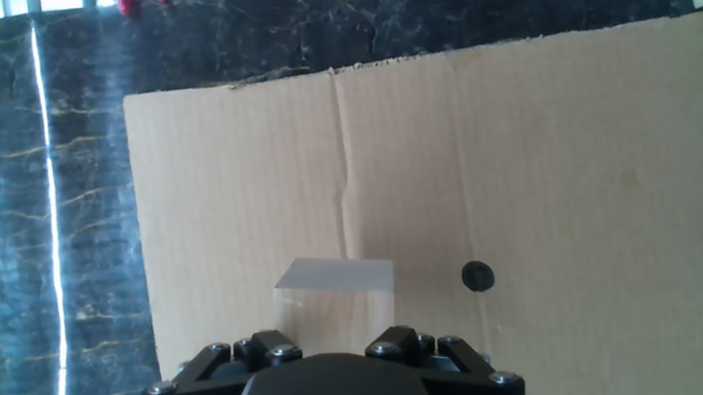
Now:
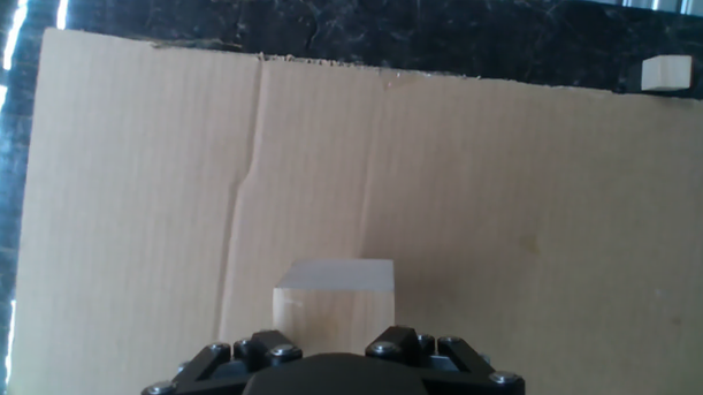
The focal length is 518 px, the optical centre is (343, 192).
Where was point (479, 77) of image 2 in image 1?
[541, 36]
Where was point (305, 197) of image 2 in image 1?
[406, 191]
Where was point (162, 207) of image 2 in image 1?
[275, 236]
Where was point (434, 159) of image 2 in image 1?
[519, 124]
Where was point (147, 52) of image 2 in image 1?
[226, 95]
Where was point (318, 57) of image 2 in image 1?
[383, 57]
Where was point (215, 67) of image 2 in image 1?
[291, 92]
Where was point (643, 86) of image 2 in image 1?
[696, 4]
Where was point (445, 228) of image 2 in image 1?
[547, 186]
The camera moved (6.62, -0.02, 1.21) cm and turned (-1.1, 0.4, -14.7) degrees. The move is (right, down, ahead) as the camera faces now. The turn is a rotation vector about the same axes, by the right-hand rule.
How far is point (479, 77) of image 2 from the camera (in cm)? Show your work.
In image 1: (541, 36)
Lens distortion: small
Without the rotation = (541, 36) rotated by (1.1, -0.4, 14.7) degrees = (572, 81)
Shift in x = 572 − 479 = 93 px
Pixels from centre = 572 − 343 = 229 px
Depth = (focal length × move right − pixels from centre × move ahead) / shift = (518 × 6.62 − 229 × 1.21) / 93 = (3429.16 − 277.09) / 93 = 3152.07 / 93 = 33.9 cm
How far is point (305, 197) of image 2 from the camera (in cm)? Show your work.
In image 1: (406, 191)
Lens distortion: small
Without the rotation = (406, 191) rotated by (1.1, -0.4, 14.7) degrees = (402, 197)
Shift in x = 402 − 305 = 97 px
Pixels from centre = 402 − 343 = 59 px
Depth = (focal length × move right − pixels from centre × move ahead) / shift = (518 × 6.62 − 59 × 1.21) / 97 = (3429.16 − 71.39) / 97 = 3357.77 / 97 = 34.6 cm
